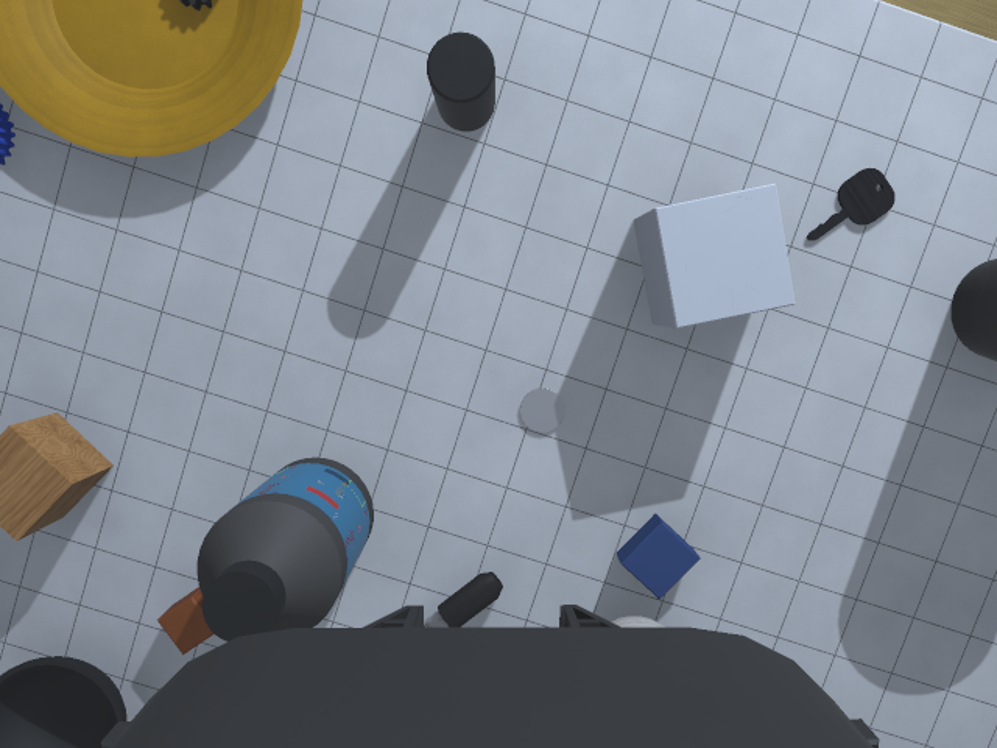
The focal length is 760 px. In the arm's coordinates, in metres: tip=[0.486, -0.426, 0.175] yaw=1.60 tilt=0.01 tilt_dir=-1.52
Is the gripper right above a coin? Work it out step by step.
Coin: at (542, 410)
Spot straight below the gripper: (494, 413)
Error right in the image ≈ 0.027 m
Error up in the image ≈ 0.002 m
Image right, in the arm's axes = (cos(yaw), sin(yaw)) = (cos(1.60), sin(1.60)) = (-0.029, 1.000)
Image up, in the arm's axes = (-sin(yaw), cos(yaw)) = (-1.000, -0.029)
Move = error right × image right + error up × image up = 0.027 × (-0.029, 1.000) + 0.002 × (-1.000, -0.029) = (-0.003, 0.027) m
Goal = tip + move = (0.486, -0.426) + (-0.003, 0.027) = (0.483, -0.399) m
Distance to move = √((-0.003)² + 0.027²) = 0.027 m
Lined up (within 0.02 m)? 0.027 ≥ 0.02, so no
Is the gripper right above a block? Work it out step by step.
Block: at (658, 557)
Spot straight below the gripper: (494, 413)
Error right in the image ≈ 0.091 m
Error up in the image ≈ -0.077 m
Image right, in the arm's axes = (cos(yaw), sin(yaw)) = (cos(1.60), sin(1.60)) = (-0.029, 1.000)
Image up, in the arm's axes = (-sin(yaw), cos(yaw)) = (-1.000, -0.029)
Move = error right × image right + error up × image up = 0.091 × (-0.029, 1.000) + (-0.077) × (-1.000, -0.029) = (0.074, 0.093) m
Goal = tip + move = (0.486, -0.426) + (0.074, 0.093) = (0.560, -0.333) m
Distance to move = √(0.074² + 0.093²) = 0.119 m
Lined up (within 0.02 m)? 0.119 ≥ 0.02, so no
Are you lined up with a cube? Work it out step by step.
Cube: at (44, 472)
Spot straight below the gripper: (494, 413)
Error right in the image ≈ -0.230 m
Error up in the image ≈ -0.025 m
Image right, in the arm's axes = (cos(yaw), sin(yaw)) = (cos(1.60), sin(1.60)) = (-0.029, 1.000)
Image up, in the arm's axes = (-sin(yaw), cos(yaw)) = (-1.000, -0.029)
Move = error right × image right + error up × image up = -0.230 × (-0.029, 1.000) + (-0.025) × (-1.000, -0.029) = (0.032, -0.229) m
Goal = tip + move = (0.486, -0.426) + (0.032, -0.229) = (0.518, -0.655) m
Distance to move = √(0.032² + (-0.229)²) = 0.231 m
Lined up (within 0.02 m)? 0.231 ≥ 0.02, so no
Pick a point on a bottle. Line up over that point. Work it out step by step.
Bottle: at (284, 550)
Spot straight below the gripper: (494, 413)
Error right in the image ≈ -0.089 m
Error up in the image ≈ -0.042 m
Image right, in the arm's axes = (cos(yaw), sin(yaw)) = (cos(1.60), sin(1.60)) = (-0.029, 1.000)
Image up, in the arm's axes = (-sin(yaw), cos(yaw)) = (-1.000, -0.029)
Move = error right × image right + error up × image up = -0.089 × (-0.029, 1.000) + (-0.042) × (-1.000, -0.029) = (0.045, -0.088) m
Goal = tip + move = (0.486, -0.426) + (0.045, -0.088) = (0.531, -0.514) m
Distance to move = √(0.045² + (-0.088)²) = 0.099 m
Already lined up (within 0.02 m)? 0.099 ≥ 0.02, so no
